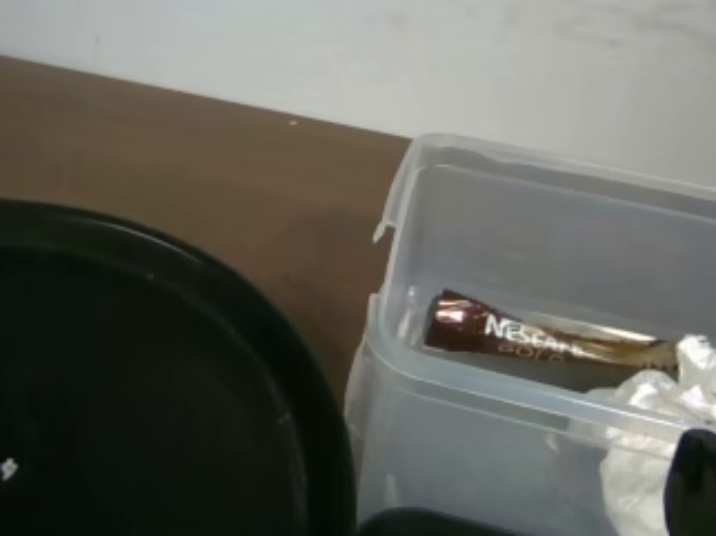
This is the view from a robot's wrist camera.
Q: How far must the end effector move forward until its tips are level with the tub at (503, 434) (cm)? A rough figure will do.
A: About 10 cm
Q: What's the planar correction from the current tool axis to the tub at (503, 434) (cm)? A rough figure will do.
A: Right: 6 cm, then down: 8 cm
